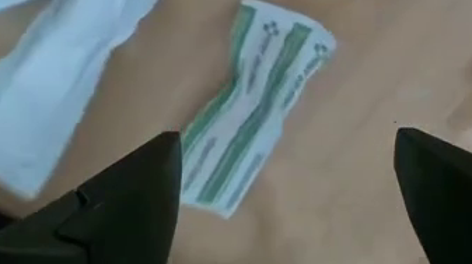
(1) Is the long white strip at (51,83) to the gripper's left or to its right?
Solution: Looks like left.
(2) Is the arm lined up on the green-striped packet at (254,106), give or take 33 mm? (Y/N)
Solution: Y.
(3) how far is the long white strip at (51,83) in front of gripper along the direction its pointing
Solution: 3.4 cm forward.
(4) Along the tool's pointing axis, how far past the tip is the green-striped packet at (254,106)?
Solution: Roughly 4.9 cm ahead of the tips.
